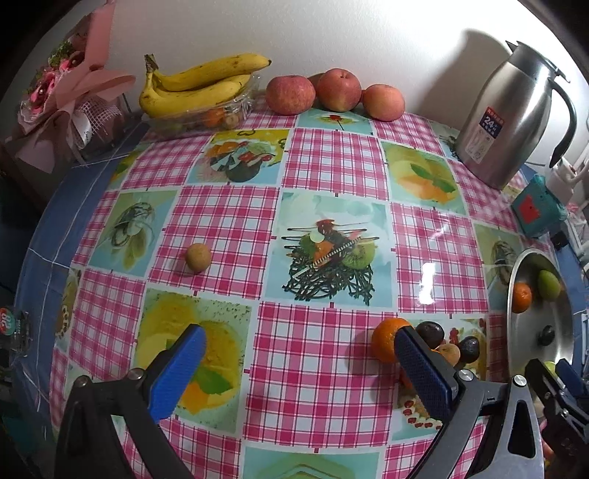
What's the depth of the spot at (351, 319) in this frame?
Around 18.4 cm
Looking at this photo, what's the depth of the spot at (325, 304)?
Around 19.0 cm
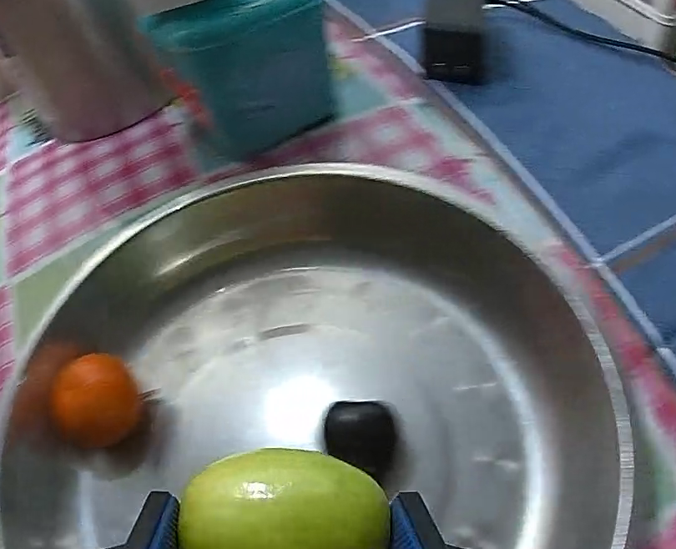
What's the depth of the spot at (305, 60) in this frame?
Around 24.3 cm
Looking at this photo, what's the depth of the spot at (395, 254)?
Around 21.3 cm
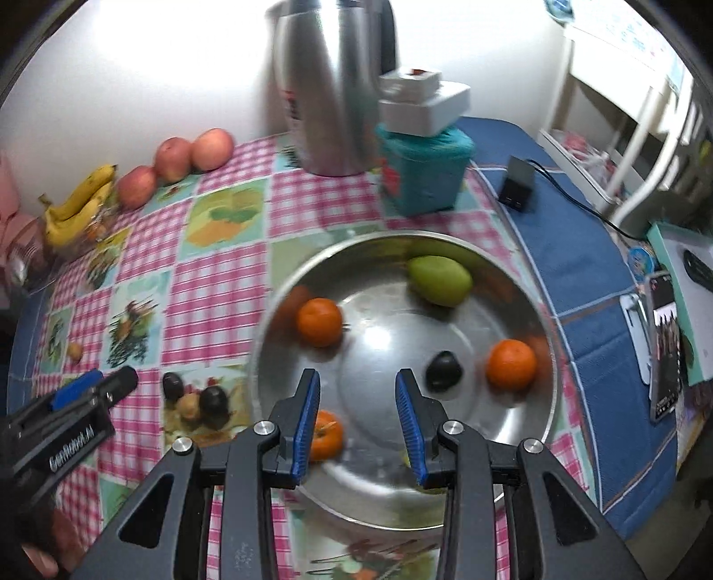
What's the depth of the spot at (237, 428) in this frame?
Around 19.2 cm
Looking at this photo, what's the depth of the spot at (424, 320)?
Around 22.5 cm
